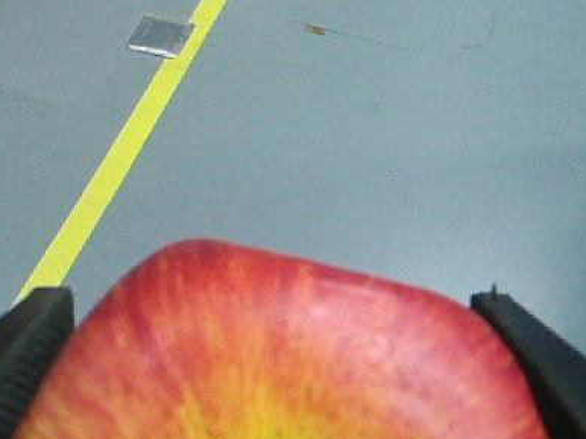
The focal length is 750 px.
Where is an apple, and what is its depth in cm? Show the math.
Position in the image: (248, 397)
Edges: (38, 392), (529, 392)
Apparent size = 529 - 38 = 491 px
Physical size ~ 6.3 cm
Depth = focal length * physical size / apparent size = 750 * 6.3 / 491 = 9.6 cm
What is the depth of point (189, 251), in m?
0.11
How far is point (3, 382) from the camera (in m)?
0.09
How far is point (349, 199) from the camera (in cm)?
135.7
